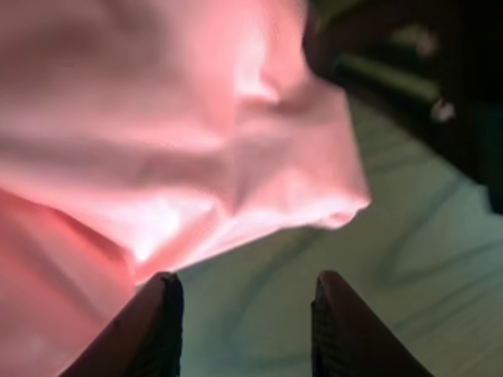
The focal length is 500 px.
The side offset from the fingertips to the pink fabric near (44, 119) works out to 6.1 cm to the left.
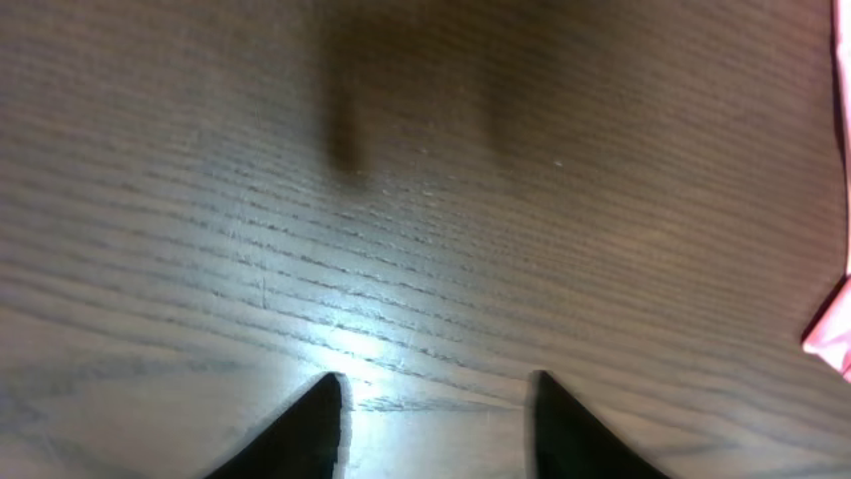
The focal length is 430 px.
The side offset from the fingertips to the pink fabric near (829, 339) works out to 17.5 cm to the right.
